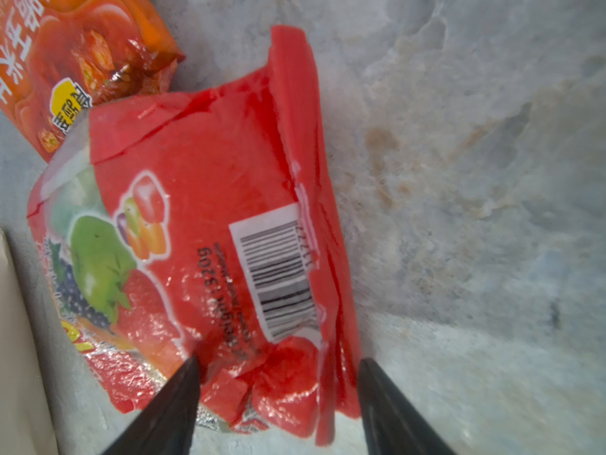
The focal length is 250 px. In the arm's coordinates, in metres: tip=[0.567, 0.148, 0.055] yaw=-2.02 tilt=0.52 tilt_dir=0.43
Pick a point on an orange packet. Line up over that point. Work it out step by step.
Orange packet: pixel (52, 51)
Going straight down, the gripper lands at: (284, 373)
Error right in the picture ≈ -0.114 m
Error up in the picture ≈ 0.122 m
Picture right, in the arm's axes = (cos(yaw), sin(yaw)) = (cos(-2.02), sin(-2.02)) = (-0.434, -0.901)
Picture up, in the arm's axes = (-sin(yaw), cos(yaw)) = (0.901, -0.434)
Move = error right × picture right + error up × picture up = -0.114 × (-0.434, -0.901) + 0.122 × (0.901, -0.434) = (0.159, 0.050) m
Target = tip + move = (0.567, 0.148) + (0.159, 0.050) = (0.726, 0.198) m
Length of the move = √(0.159² + 0.050²) = 0.167 m
Lined up before the move (within 0.02 m)? 0.167 ≥ 0.02, so no
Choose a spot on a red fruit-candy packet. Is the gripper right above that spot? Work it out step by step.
Red fruit-candy packet: pixel (210, 236)
Going straight down, the gripper lands at: (284, 373)
Error right in the picture ≈ -0.015 m
Error up in the picture ≈ 0.050 m
Picture right, in the arm's axes = (cos(yaw), sin(yaw)) = (cos(-2.02), sin(-2.02)) = (-0.434, -0.901)
Picture up, in the arm's axes = (-sin(yaw), cos(yaw)) = (0.901, -0.434)
Move = error right × picture right + error up × picture up = -0.015 × (-0.434, -0.901) + 0.050 × (0.901, -0.434) = (0.052, -0.008) m
Target = tip + move = (0.567, 0.148) + (0.052, -0.008) = (0.619, 0.140) m
Length of the move = √(0.052² + (-0.008)²) = 0.053 m
Lined up (within 0.02 m)? 0.053 ≥ 0.02, so no
